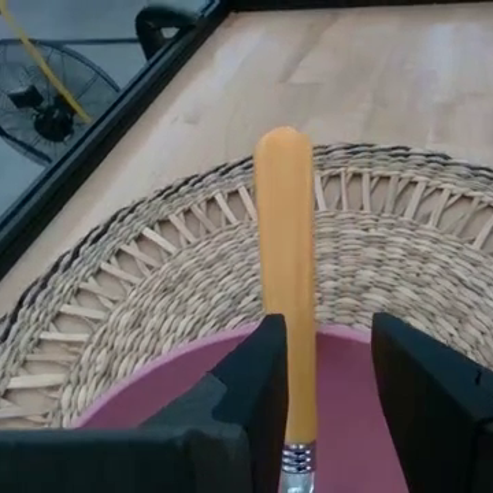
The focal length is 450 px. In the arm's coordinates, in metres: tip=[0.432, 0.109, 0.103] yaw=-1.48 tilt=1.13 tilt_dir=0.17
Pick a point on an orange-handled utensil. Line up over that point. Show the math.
Orange-handled utensil: at (285, 296)
Going straight down, the gripper lands at: (339, 406)
Error right in the image ≈ -0.011 m
Error up in the image ≈ 0.011 m
Image right, in the arm's axes = (cos(yaw), sin(yaw)) = (cos(-1.48), sin(-1.48)) = (0.091, -0.996)
Image up, in the arm's axes = (-sin(yaw), cos(yaw)) = (0.996, 0.091)
Move = error right × image right + error up × image up = -0.011 × (0.091, -0.996) + 0.011 × (0.996, 0.091) = (0.010, 0.012) m
New position = tip + move = (0.432, 0.109) + (0.010, 0.012) = (0.442, 0.121) m
Distance to move = √(0.010² + 0.012²) = 0.016 m
Already lined up (within 0.02 m)? 0.016 < 0.02, so yes
